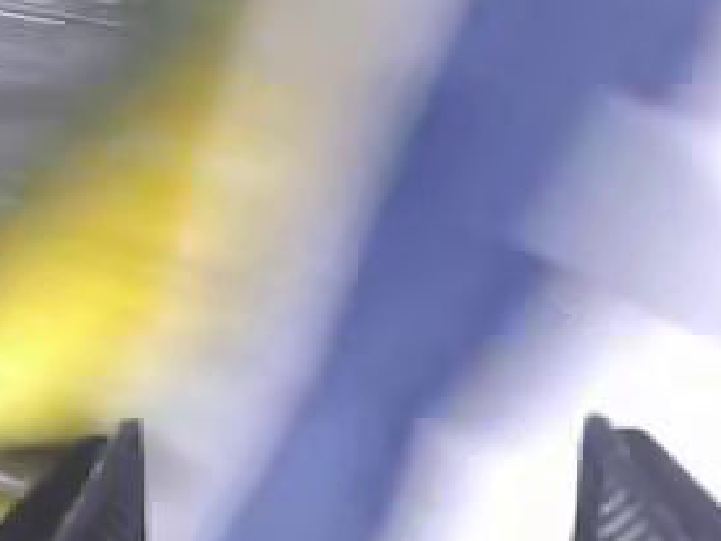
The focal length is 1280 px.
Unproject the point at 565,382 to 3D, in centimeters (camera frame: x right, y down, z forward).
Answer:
(5.1, 2.8, 31.7)

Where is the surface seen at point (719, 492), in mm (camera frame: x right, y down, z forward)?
(84, 52, 300)

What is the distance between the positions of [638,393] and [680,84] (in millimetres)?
80

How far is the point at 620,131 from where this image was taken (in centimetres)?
32.5

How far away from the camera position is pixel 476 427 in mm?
321

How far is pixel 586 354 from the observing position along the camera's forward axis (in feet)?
1.041

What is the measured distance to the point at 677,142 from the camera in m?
0.325

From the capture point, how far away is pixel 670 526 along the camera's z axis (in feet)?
0.318

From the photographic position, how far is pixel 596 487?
0.354 ft

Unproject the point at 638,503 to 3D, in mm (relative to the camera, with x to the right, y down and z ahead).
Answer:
(22, 18, 101)

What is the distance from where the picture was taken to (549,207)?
323 millimetres

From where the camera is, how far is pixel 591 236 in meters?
0.323

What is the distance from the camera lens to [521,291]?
1.059ft
